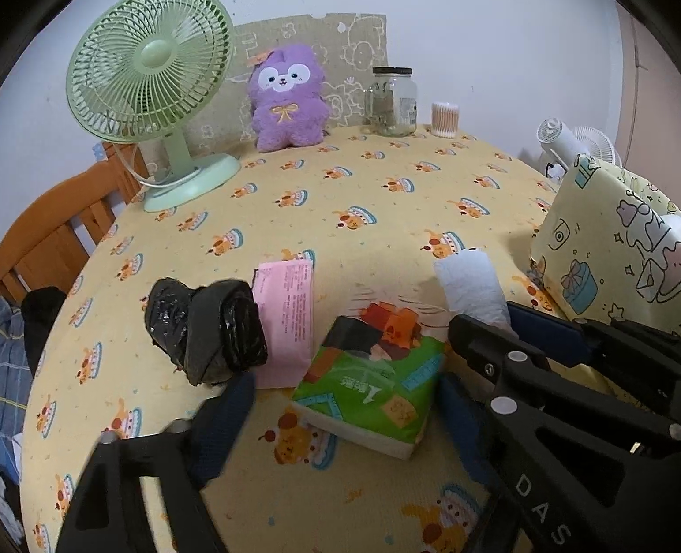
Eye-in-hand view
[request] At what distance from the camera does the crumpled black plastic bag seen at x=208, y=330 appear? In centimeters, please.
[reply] About 10.2 centimeters
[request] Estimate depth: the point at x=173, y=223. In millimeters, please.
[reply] About 278 millimeters
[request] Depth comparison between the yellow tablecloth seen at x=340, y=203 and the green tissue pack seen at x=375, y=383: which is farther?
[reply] The yellow tablecloth
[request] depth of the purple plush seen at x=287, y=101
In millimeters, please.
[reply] About 385 millimeters
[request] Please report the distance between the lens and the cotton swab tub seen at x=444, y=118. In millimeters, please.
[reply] About 442 millimeters
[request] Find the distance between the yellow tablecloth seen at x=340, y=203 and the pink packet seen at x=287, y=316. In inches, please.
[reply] About 5.9 inches
